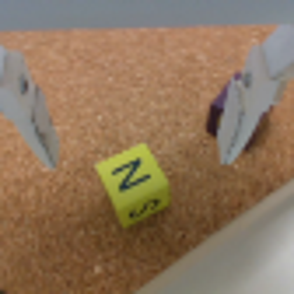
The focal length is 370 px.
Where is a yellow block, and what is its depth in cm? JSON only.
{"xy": [138, 187], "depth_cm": 21.9}
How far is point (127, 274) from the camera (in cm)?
22.6
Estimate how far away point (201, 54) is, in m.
0.321
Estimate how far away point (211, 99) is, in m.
0.294
